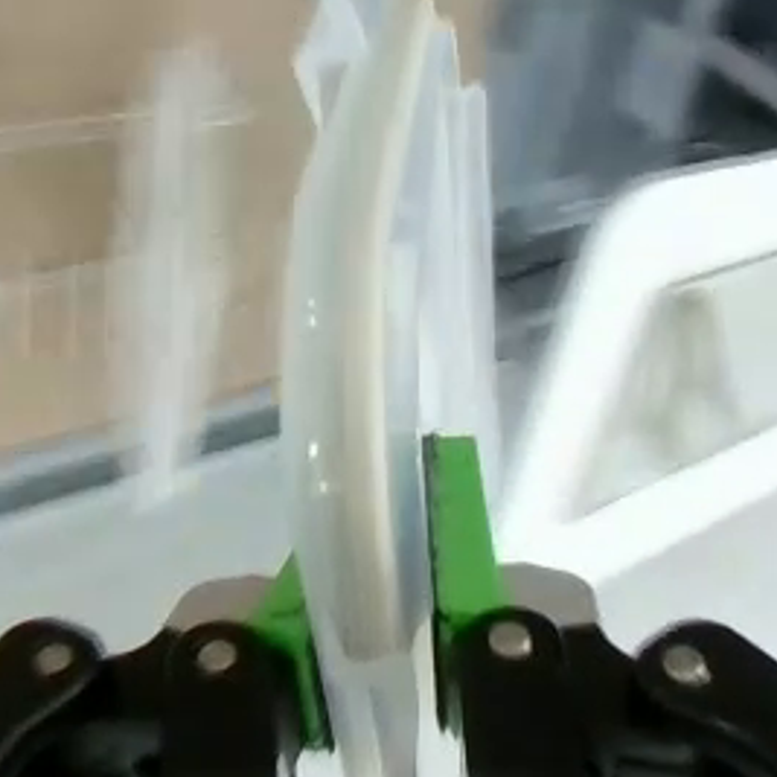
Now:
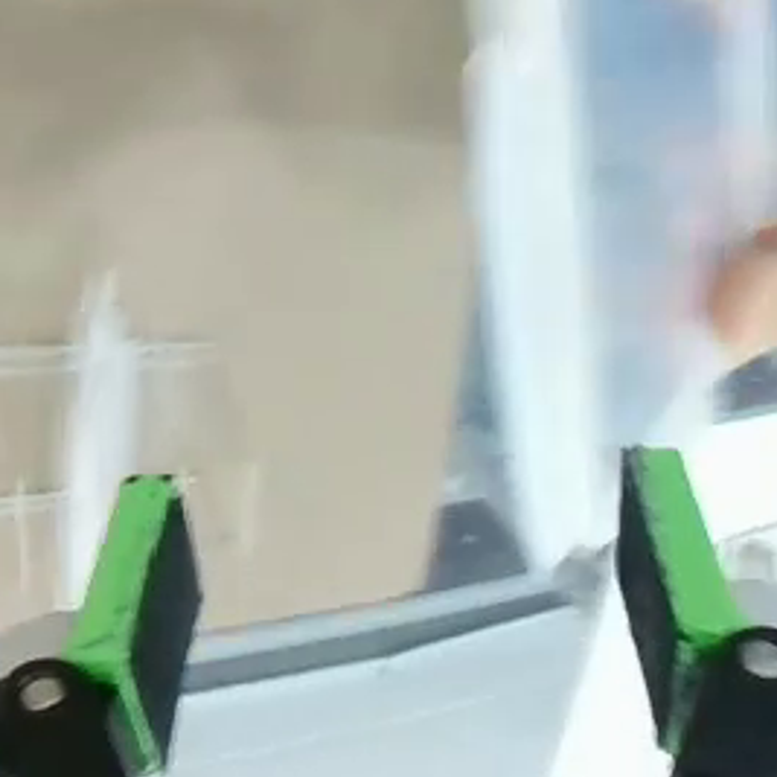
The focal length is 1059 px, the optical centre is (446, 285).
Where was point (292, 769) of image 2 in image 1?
[223, 538]
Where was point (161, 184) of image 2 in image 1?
out of view
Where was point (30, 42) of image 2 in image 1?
out of view
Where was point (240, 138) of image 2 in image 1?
out of view
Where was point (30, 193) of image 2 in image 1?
out of view
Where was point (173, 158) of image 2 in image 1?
out of view
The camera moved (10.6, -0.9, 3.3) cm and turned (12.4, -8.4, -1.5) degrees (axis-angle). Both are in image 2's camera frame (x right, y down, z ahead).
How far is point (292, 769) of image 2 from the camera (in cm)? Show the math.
In image 1: (223, 538)
Lens distortion: too large to triangulate
Estimated depth ≈ 159.9 cm
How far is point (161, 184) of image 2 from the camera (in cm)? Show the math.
In image 1: out of view, so can't triangulate
Estimated depth ≈ 48.7 cm
